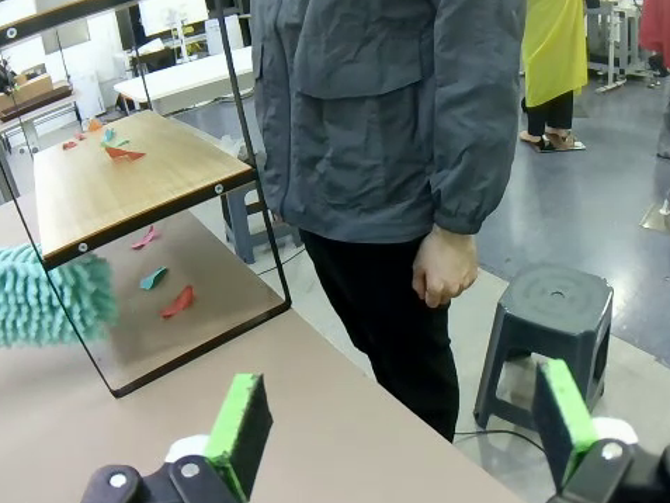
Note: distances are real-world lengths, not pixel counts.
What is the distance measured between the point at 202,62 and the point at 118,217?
2055 mm

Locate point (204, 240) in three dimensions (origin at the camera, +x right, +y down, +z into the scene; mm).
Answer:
(-185, -14, 700)

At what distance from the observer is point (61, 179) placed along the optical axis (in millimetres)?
532

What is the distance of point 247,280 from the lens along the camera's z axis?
23.50 inches

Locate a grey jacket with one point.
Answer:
(379, 66)

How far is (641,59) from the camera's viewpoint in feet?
12.92

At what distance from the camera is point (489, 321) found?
1.65m

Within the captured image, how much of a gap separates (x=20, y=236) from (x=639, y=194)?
8.263 feet

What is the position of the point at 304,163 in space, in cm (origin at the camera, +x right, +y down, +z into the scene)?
(-4.1, -11.5, 65.8)

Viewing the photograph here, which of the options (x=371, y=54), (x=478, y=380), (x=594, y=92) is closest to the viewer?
(x=371, y=54)

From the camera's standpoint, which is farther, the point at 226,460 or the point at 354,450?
the point at 354,450

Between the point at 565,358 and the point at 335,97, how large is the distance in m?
0.87

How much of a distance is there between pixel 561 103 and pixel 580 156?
34.6 centimetres

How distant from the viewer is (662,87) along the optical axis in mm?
3676

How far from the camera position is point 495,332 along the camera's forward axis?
1.20 m

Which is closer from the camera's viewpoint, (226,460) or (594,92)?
(226,460)

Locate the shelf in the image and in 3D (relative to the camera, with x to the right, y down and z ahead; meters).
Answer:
(127, 184), at (-0.206, -0.064, 0.469)

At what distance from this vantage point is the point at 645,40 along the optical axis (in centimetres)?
171.5

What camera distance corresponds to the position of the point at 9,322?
0.42 metres
